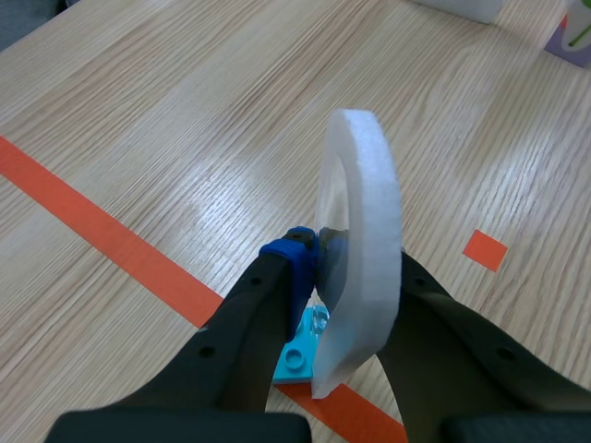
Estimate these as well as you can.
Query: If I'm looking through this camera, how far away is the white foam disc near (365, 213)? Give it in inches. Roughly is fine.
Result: ~3 inches
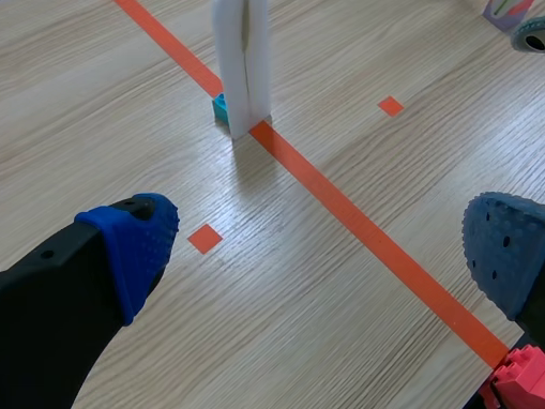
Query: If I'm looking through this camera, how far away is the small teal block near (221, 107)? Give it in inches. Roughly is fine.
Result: ~15 inches
